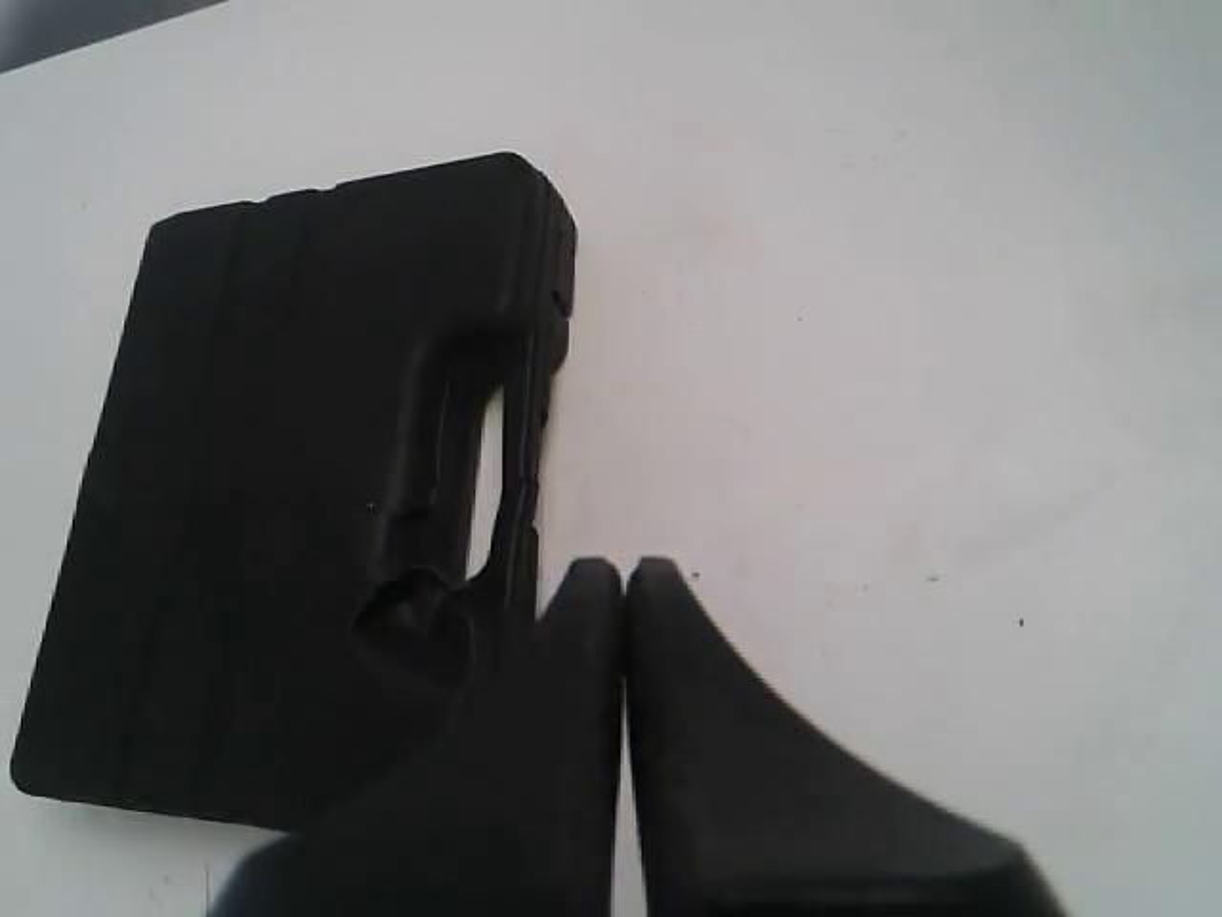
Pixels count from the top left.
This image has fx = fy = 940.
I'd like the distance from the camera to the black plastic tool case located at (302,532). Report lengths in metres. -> 0.373 m
